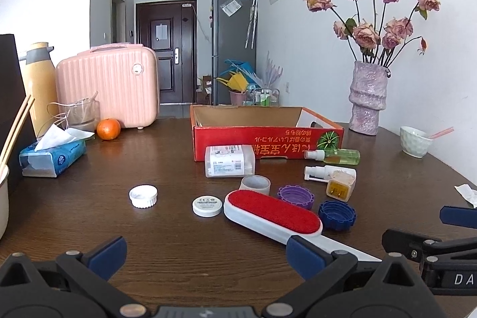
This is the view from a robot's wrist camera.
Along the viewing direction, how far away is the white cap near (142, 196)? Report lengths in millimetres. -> Close to 349 millimetres.
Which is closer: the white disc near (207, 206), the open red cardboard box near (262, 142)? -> I'd say the white disc.
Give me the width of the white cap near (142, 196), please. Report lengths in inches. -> Around 1.7 inches, I'd say.
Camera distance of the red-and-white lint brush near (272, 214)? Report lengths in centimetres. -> 28.8 centimetres from the camera.
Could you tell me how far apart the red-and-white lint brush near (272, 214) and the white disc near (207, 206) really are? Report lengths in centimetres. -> That's roughly 9.2 centimetres.
